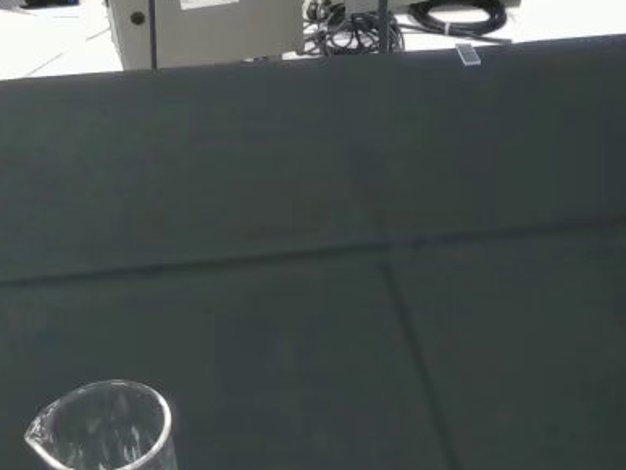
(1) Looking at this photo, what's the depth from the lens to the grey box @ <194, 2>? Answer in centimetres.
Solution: It's about 212.7 cm away.
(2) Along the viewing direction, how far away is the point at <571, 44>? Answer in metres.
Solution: About 1.095 m.
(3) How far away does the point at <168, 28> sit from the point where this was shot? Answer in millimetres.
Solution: 2139 mm from the camera.
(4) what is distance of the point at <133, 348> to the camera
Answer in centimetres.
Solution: Its depth is about 71.5 cm.
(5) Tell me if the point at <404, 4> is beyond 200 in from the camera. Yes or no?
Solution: No.
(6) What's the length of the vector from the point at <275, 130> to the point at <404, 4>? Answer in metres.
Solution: Somewhere around 1.888 m.
